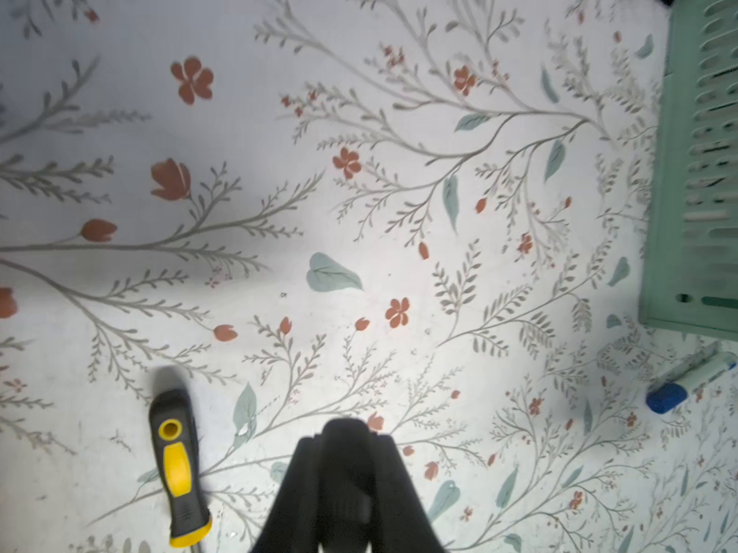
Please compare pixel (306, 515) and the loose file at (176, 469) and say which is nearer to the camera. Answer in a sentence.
In this photo, of pixel (306, 515) and the loose file at (176, 469), the one closer to the camera is pixel (306, 515).

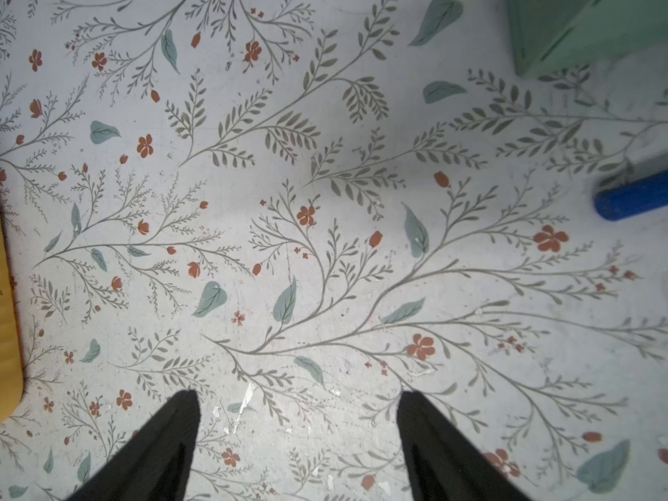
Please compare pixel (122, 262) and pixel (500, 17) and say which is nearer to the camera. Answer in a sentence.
In this photo, of pixel (122, 262) and pixel (500, 17), the one closer to the camera is pixel (500, 17).

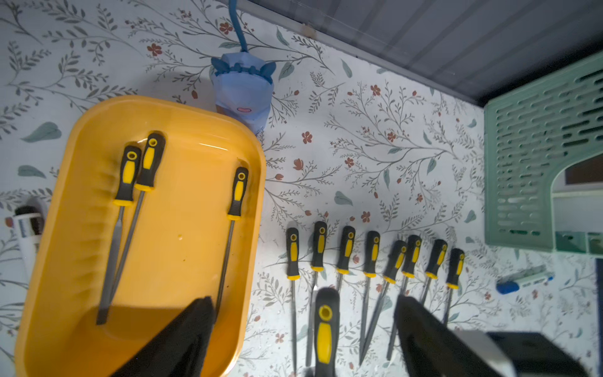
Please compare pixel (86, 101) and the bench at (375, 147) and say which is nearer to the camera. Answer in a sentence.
In this photo, of pixel (86, 101) and the bench at (375, 147), the one closer to the camera is pixel (86, 101).

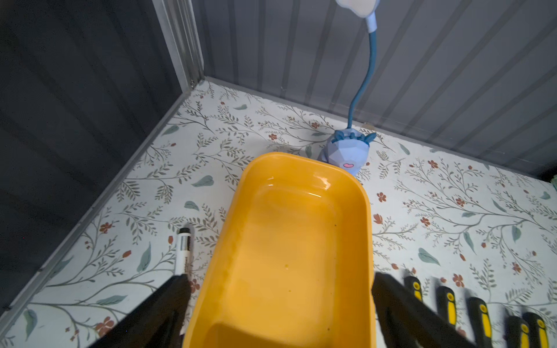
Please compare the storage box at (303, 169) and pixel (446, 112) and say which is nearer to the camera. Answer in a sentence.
In this photo, of the storage box at (303, 169) and pixel (446, 112), the one closer to the camera is the storage box at (303, 169).

